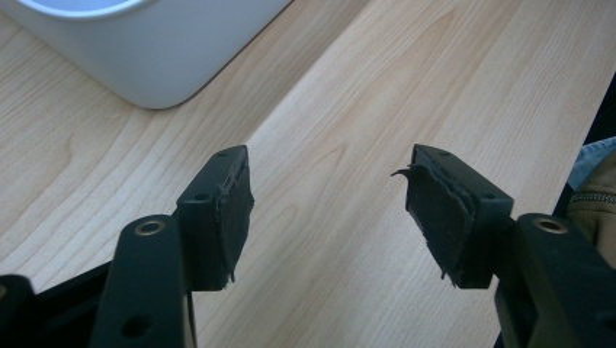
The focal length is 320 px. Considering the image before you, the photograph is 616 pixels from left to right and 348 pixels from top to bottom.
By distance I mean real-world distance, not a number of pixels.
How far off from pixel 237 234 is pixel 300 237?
89 millimetres

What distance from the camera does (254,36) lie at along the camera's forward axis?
0.219 m

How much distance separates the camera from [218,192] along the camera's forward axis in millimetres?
79

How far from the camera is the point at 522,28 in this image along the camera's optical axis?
0.237 meters

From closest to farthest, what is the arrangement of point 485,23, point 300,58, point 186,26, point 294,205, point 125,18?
point 125,18 → point 186,26 → point 294,205 → point 300,58 → point 485,23

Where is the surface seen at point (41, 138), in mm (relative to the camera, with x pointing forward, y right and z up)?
(186, -159, 21)

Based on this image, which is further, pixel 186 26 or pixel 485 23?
pixel 485 23

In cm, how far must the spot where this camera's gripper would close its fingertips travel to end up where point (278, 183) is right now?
8.1

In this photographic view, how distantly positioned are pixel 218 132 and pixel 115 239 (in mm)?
82

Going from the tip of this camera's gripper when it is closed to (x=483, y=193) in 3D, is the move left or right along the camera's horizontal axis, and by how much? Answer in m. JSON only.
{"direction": "right", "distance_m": 0.036}

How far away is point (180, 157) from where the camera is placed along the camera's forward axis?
0.612ft

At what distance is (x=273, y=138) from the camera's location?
0.194 meters

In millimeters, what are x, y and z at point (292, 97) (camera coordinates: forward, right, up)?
(205, -10, 50)

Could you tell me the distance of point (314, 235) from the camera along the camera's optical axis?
175mm

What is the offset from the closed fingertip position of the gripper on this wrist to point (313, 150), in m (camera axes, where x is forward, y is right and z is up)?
(0.085, -0.002, 0.010)

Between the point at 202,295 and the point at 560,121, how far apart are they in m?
0.250

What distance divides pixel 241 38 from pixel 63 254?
16.0 centimetres

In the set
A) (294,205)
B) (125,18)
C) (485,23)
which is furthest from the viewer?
(485,23)

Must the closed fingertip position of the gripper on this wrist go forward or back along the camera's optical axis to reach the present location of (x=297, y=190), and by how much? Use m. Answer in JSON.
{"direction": "forward", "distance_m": 0.076}

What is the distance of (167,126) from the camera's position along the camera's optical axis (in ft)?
0.633

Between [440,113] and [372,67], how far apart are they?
0.056 m

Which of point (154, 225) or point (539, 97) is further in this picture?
point (539, 97)

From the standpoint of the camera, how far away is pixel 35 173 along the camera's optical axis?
0.587ft

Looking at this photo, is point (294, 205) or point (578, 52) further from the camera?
point (578, 52)

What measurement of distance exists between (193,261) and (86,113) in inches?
6.61

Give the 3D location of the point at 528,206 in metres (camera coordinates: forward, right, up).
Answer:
(0.189, 0.133, -0.020)

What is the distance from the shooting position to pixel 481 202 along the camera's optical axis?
0.230ft
